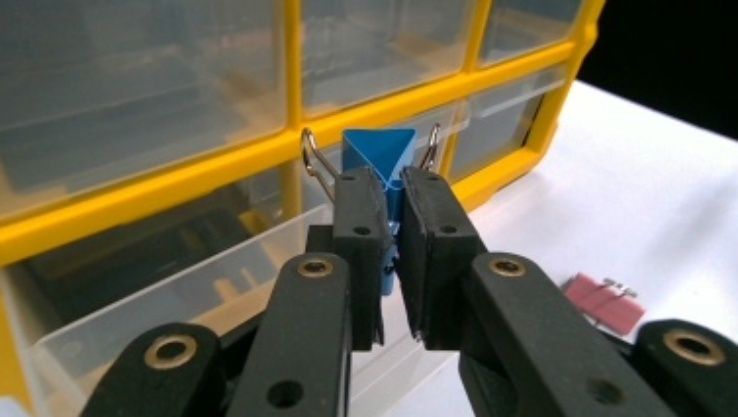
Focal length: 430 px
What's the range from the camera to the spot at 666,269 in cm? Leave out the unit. 31.8
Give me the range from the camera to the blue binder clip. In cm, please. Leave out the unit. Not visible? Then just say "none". 15.3
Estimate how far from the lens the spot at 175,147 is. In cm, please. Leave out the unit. 15.9
